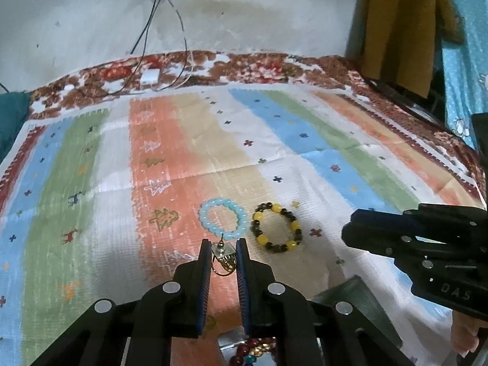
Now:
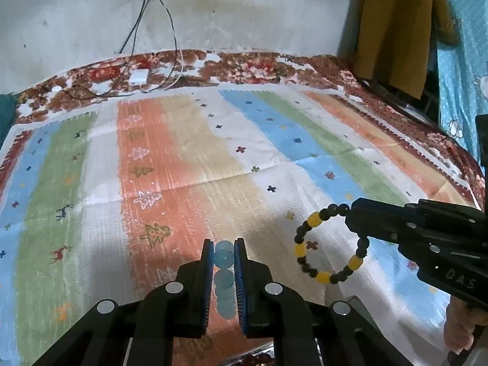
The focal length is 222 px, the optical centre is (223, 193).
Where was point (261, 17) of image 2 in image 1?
[269, 18]
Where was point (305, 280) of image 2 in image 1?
[307, 264]
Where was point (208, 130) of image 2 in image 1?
[217, 125]
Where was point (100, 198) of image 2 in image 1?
[111, 185]
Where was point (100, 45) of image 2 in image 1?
[111, 46]
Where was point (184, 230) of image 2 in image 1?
[192, 215]
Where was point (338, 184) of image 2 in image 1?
[343, 177]
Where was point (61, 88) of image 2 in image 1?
[74, 87]
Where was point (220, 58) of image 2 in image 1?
[229, 59]
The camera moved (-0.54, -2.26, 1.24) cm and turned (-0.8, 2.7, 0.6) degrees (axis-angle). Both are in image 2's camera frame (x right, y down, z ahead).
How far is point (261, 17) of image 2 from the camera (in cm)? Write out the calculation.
Match in image 1: (269, 18)
Lens distortion: too large to triangulate
Depth ≈ 82.5 cm
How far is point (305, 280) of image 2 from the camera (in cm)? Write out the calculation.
Match in image 1: (307, 264)
Lens distortion: too large to triangulate
Depth ≈ 24.6 cm
